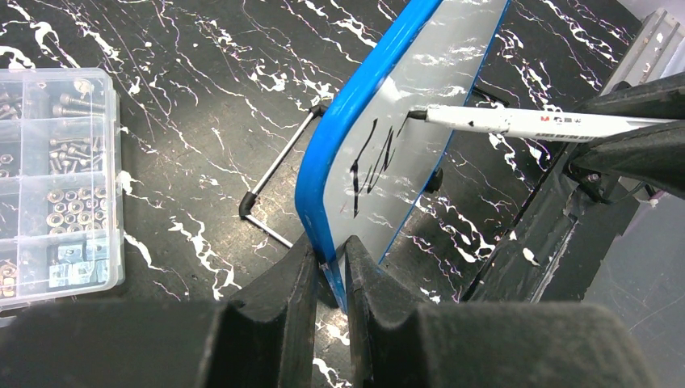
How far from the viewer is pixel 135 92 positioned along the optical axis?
36.4 centimetres

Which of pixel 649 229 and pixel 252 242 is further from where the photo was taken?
pixel 649 229

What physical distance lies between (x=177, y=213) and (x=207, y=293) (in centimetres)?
8.4

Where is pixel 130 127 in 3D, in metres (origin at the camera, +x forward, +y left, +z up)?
(0.355, 0.211, 0.072)

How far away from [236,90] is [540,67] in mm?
426

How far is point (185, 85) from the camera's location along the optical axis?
0.378 meters

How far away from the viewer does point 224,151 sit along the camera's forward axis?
0.370 metres

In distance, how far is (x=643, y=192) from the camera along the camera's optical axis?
0.483m

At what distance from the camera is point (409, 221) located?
39.8 centimetres

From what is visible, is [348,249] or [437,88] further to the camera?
[437,88]

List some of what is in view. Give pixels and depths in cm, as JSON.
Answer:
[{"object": "marker", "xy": [533, 123], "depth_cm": 12.3}]

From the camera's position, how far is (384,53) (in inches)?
3.01

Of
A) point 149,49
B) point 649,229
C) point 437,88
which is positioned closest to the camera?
point 437,88

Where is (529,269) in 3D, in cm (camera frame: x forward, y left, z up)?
(41.6, -23.2, -8.6)

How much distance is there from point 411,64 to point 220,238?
295 mm

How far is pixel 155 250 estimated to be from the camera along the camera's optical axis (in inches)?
13.08

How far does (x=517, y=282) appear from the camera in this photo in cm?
40.9
